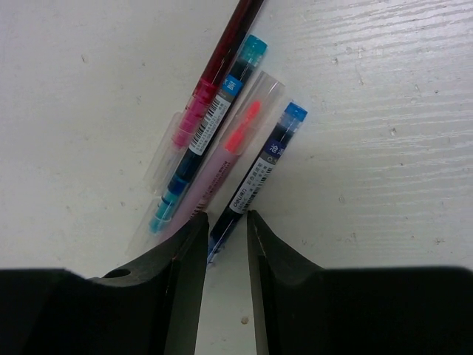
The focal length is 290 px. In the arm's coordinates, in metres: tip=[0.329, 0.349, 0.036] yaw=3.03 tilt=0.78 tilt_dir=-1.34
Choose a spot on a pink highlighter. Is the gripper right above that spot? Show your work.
Pink highlighter: at (264, 92)
Going straight down, the gripper lands at: (227, 217)
Gap right in the image ≈ 0.019 m
Gap up in the image ≈ 0.061 m
Image right, in the arm's axes = (cos(yaw), sin(yaw)) = (cos(3.03), sin(3.03)) = (-0.994, 0.111)
Image up, in the arm's axes = (-sin(yaw), cos(yaw)) = (-0.111, -0.994)
Move = gap right × image right + gap up × image up = 0.019 × (-0.994, 0.111) + 0.061 × (-0.111, -0.994) = (-0.026, -0.059) m
Target = tip + move = (0.329, 0.349) + (-0.026, -0.059) = (0.303, 0.290) m
Length of the move = √((-0.026)² + (-0.059)²) = 0.064 m
Lined up (within 0.02 m)? 0.064 ≥ 0.02, so no
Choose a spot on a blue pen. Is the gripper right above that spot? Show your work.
Blue pen: at (293, 117)
Going straight down, the gripper lands at: (227, 217)
Gap right in the image ≈ 0.033 m
Gap up in the image ≈ 0.048 m
Image right, in the arm's axes = (cos(yaw), sin(yaw)) = (cos(3.03), sin(3.03)) = (-0.994, 0.111)
Image up, in the arm's axes = (-sin(yaw), cos(yaw)) = (-0.111, -0.994)
Move = gap right × image right + gap up × image up = 0.033 × (-0.994, 0.111) + 0.048 × (-0.111, -0.994) = (-0.038, -0.044) m
Target = tip + move = (0.329, 0.349) + (-0.038, -0.044) = (0.291, 0.305) m
Length of the move = √((-0.038)² + (-0.044)²) = 0.058 m
Lined up (within 0.02 m)? 0.058 ≥ 0.02, so no
